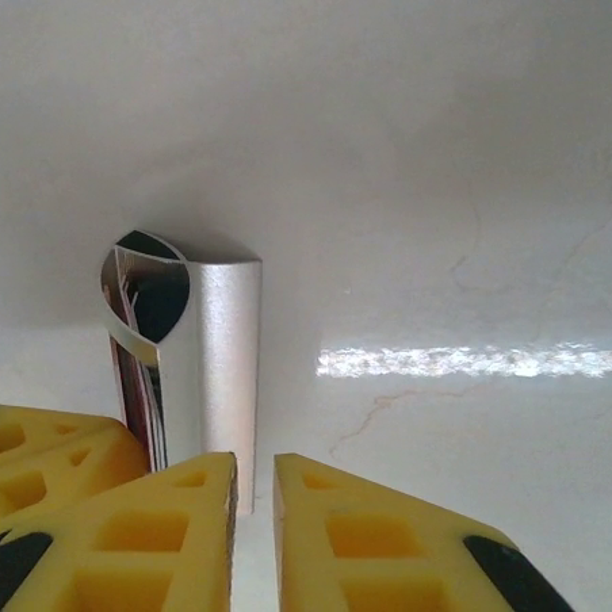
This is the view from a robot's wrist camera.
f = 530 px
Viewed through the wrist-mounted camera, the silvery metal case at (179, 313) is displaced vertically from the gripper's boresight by 0.7 centimetres up.
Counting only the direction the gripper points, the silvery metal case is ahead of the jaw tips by 4.6 centimetres.
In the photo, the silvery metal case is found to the left of the gripper.
